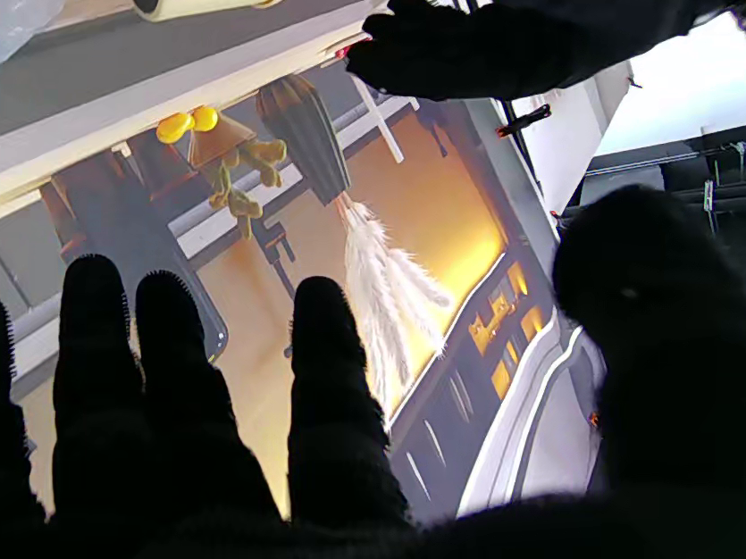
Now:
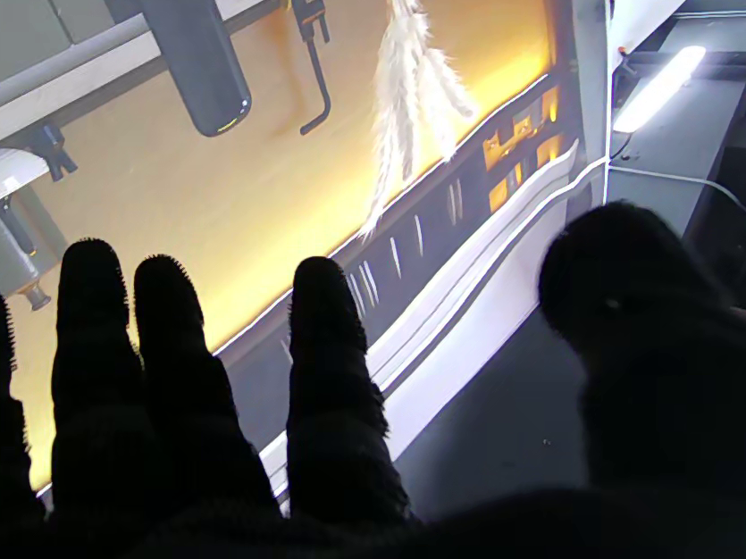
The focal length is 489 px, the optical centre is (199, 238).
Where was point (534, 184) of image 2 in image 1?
[531, 359]
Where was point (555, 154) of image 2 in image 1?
[539, 324]
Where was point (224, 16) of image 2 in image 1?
[188, 254]
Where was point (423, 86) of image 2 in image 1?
[395, 285]
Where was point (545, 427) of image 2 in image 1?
out of view
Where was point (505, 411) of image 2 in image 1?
out of view
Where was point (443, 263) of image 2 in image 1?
[470, 469]
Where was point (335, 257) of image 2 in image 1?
hidden
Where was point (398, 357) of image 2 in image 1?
out of view
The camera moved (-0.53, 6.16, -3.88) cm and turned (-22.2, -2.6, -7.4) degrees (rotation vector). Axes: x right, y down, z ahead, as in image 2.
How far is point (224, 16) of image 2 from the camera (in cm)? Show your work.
Same point in image 1: (188, 254)
Lens distortion: small
Without the rotation = (188, 254) rotated by (22.2, 2.6, 7.4) degrees = (221, 57)
Disparity in y = 57 − 16 = 41 px
Pixels from centre = 57 − 238 = -181 px
Depth = (focal length × move down − pixels from centre × move ahead) ÷ disparity = (489 × 6.16 − (-181) × (-3.88)) ÷ 41 = (3012.24 − 702.28) ÷ 41 = 2309.96 ÷ 41 = 56.3 cm
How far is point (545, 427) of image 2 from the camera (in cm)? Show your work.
Same point in image 1: out of view, so can't triangulate
Estimated depth ≈ 202.4 cm
